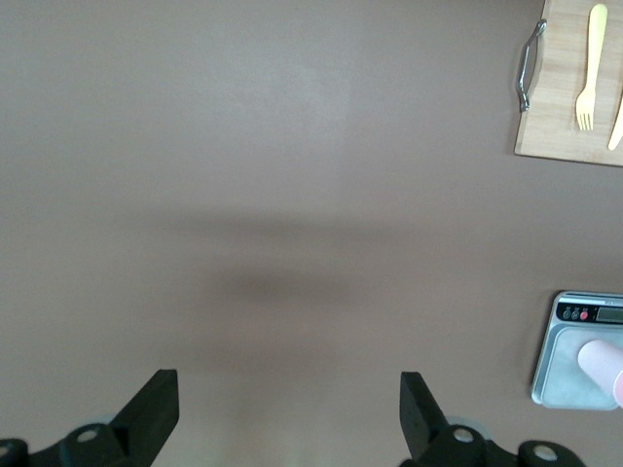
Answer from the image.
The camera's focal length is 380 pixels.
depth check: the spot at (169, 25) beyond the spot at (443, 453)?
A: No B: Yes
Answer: B
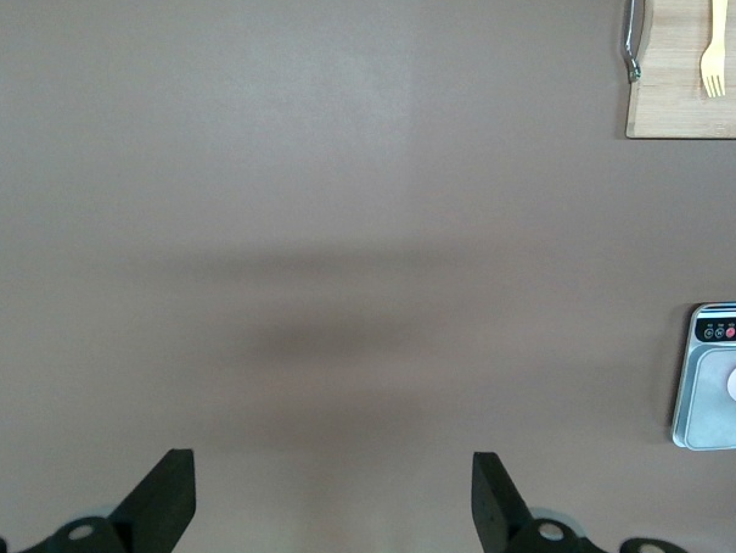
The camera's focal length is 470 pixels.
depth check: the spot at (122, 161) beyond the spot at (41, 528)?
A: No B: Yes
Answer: A
